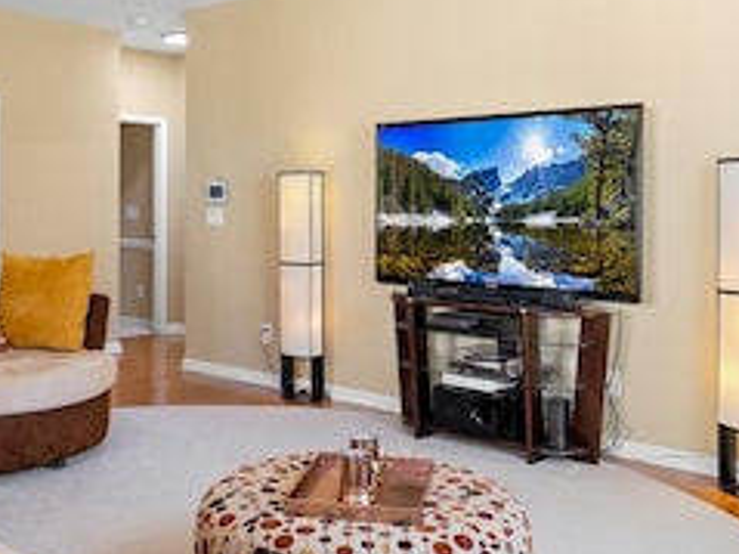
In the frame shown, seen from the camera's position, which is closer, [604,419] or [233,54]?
[604,419]

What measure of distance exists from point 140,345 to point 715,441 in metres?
4.68

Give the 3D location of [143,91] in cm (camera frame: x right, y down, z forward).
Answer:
(-204, -168, 781)

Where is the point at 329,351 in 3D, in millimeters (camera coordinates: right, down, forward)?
(-256, 441, 5469)

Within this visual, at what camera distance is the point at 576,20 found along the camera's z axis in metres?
4.35

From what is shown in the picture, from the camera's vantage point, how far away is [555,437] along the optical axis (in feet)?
14.2

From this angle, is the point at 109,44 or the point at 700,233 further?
the point at 109,44

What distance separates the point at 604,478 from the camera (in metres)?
3.98

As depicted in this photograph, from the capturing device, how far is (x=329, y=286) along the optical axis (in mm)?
5418

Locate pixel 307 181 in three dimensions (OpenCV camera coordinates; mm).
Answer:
(-372, -574, 5180)

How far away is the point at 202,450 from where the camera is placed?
4.26m

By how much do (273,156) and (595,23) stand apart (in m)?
2.26

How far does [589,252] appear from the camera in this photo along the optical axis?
4.31 meters

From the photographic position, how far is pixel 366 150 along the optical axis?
17.1 ft

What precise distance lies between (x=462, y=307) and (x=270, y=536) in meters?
2.49

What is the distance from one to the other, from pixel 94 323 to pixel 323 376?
1.47 metres

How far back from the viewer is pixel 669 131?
13.4ft

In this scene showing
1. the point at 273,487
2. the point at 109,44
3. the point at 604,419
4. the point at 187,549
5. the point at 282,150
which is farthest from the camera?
the point at 109,44

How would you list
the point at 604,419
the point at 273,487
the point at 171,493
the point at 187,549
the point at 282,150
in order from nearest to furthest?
the point at 273,487
the point at 187,549
the point at 171,493
the point at 604,419
the point at 282,150

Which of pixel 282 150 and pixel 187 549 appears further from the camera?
pixel 282 150

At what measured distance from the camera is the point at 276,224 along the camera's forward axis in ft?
18.6

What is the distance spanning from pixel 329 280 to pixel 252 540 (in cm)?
337

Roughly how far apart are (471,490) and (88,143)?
5.06 meters
